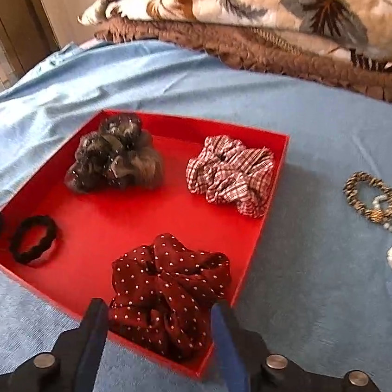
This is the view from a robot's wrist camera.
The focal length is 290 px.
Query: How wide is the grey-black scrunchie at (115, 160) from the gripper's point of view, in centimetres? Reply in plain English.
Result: From the image, the width of the grey-black scrunchie at (115, 160) is estimated at 8.2 cm.
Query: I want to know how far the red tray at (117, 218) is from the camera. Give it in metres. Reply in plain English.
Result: From where the picture was taken, the red tray at (117, 218) is about 0.266 m away.
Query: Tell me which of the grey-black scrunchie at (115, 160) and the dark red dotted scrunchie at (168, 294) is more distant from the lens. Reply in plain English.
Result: Of the grey-black scrunchie at (115, 160) and the dark red dotted scrunchie at (168, 294), the one sitting further away is the grey-black scrunchie.
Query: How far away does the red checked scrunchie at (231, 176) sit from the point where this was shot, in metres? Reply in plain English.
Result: From where the picture was taken, the red checked scrunchie at (231, 176) is about 0.232 m away.
